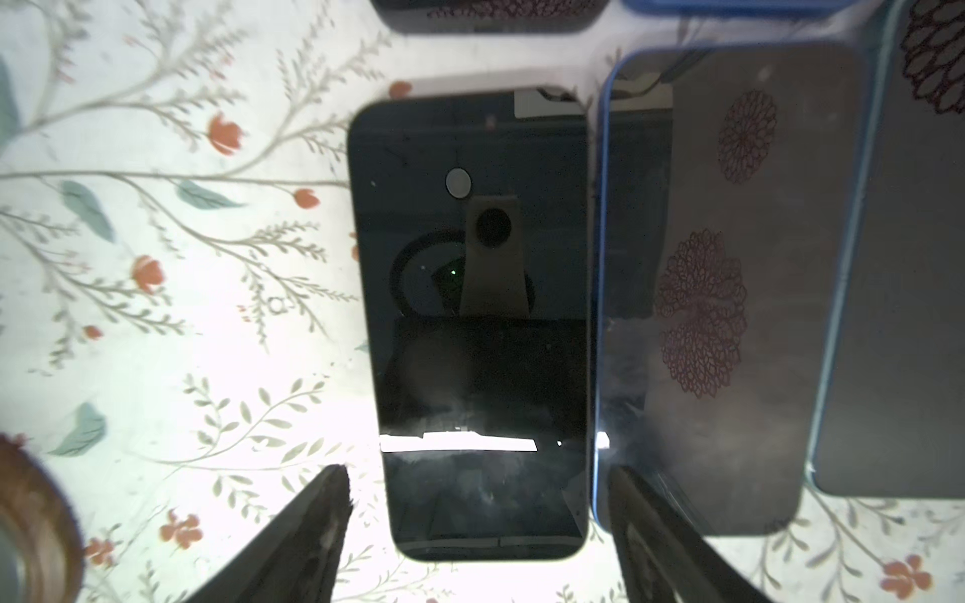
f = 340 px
Q: Which direction along the image's vertical axis must the gripper shift to point at the blue-cased phone located at [719, 292]?
A: Up.
Q: Relative to the gripper, how far over to the left or right is the blue-cased phone located at [719, 292]? Answer in cm.
A: 7.6 centimetres right.
Q: How far should the end effector advance along its axis to be level with the blue-cased phone located at [719, 292]? Answer in cm.
A: Approximately 3.4 centimetres.
